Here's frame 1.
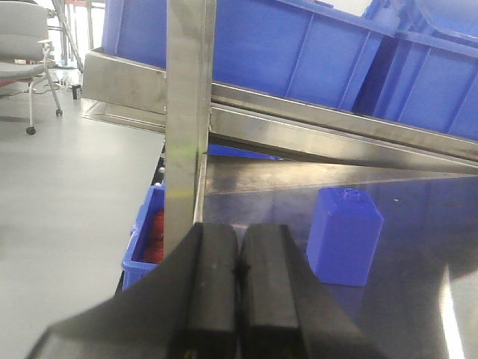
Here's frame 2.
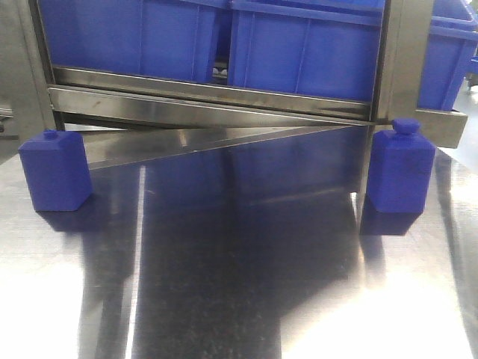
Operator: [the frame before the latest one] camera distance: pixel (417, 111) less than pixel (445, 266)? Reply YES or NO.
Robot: NO.
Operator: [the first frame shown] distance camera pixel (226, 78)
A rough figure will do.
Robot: Approximately 60 cm.
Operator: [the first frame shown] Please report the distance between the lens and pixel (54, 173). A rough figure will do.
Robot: Approximately 200 cm.
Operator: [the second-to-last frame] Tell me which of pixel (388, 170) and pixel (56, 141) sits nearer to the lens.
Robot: Pixel (388, 170).
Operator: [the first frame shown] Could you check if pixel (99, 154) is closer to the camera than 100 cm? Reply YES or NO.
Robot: NO.
